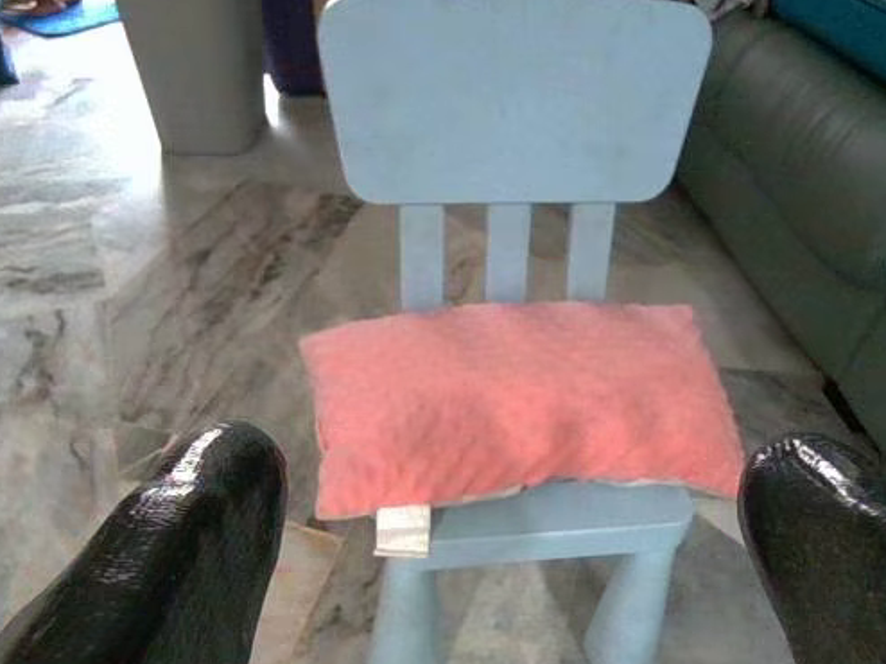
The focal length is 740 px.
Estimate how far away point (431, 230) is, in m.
0.759
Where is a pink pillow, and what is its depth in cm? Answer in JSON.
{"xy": [456, 404], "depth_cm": 66.5}
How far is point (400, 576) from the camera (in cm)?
69.6
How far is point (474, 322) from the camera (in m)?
0.747
